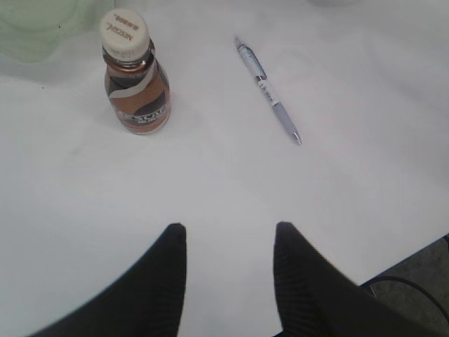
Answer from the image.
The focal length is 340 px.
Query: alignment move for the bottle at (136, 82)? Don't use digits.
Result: Left three inches, up one inch
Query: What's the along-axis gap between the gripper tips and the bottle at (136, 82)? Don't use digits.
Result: Seven inches
